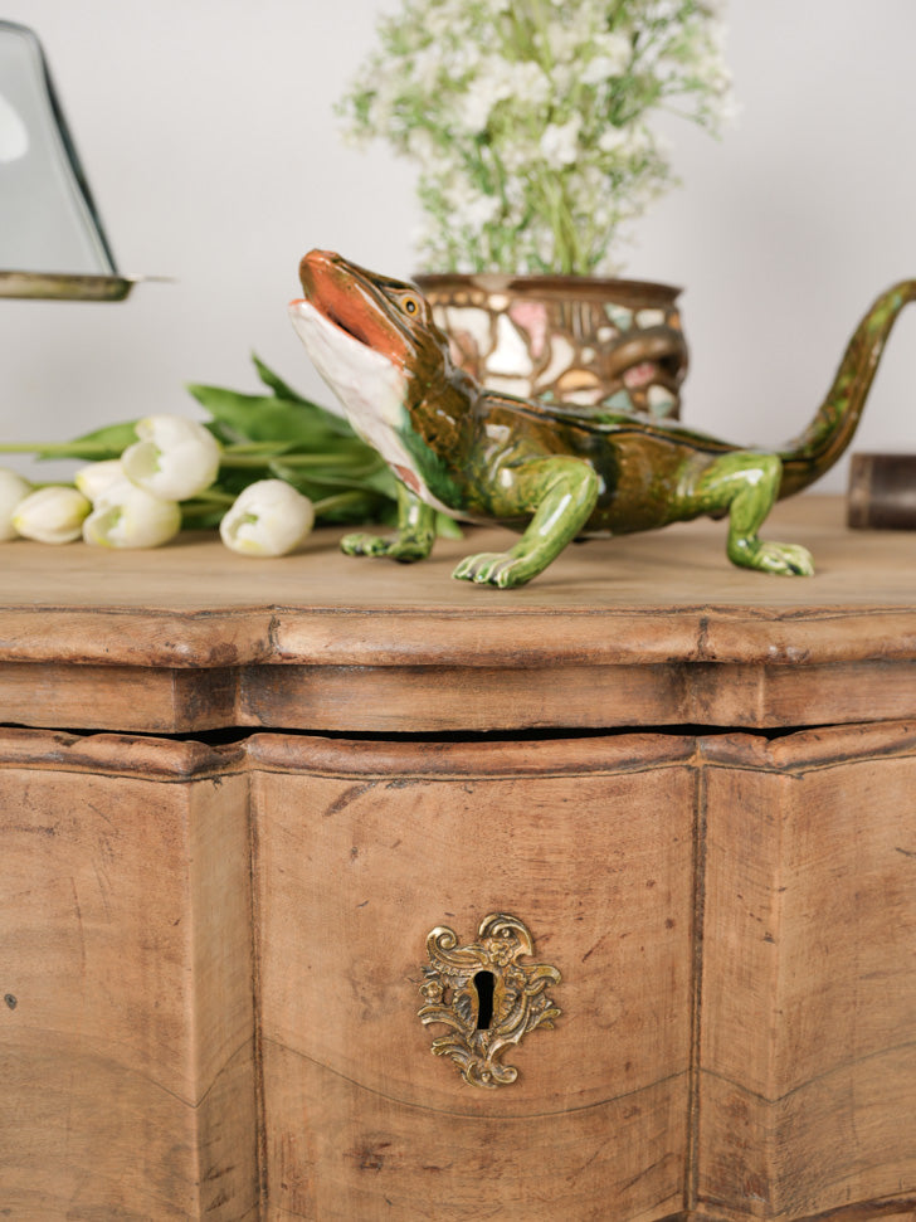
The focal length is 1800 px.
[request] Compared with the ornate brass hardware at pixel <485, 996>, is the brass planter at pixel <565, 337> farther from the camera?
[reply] yes
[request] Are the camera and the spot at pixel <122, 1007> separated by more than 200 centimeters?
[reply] no
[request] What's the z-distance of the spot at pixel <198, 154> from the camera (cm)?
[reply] The depth is 156.4 centimeters.
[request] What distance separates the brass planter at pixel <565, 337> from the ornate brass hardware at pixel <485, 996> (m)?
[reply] Around 0.469 meters.
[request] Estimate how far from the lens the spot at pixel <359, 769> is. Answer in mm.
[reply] The camera is 846 millimeters from the spot at pixel <359, 769>.
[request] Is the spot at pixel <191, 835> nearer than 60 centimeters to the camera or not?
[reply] no
